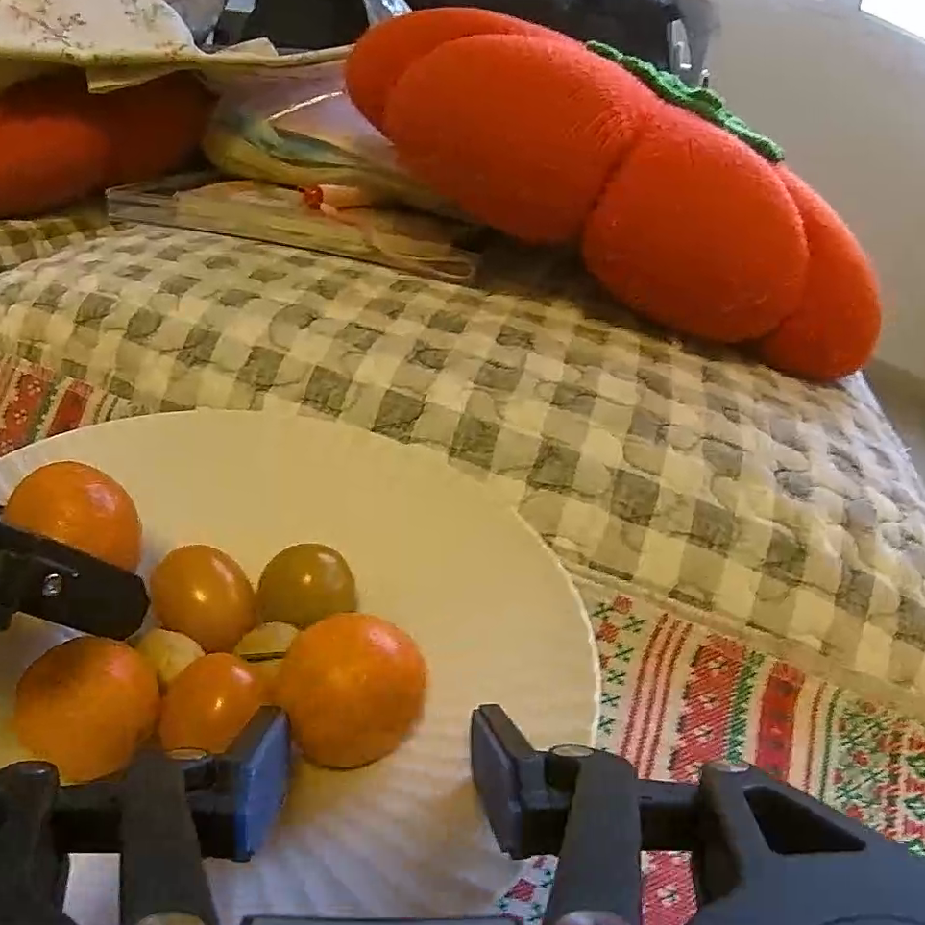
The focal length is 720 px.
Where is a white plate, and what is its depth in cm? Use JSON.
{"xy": [393, 837], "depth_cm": 15.1}
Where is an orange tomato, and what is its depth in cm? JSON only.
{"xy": [350, 690], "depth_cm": 16.5}
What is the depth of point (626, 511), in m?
0.240
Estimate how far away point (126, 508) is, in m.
0.189
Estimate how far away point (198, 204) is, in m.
0.406
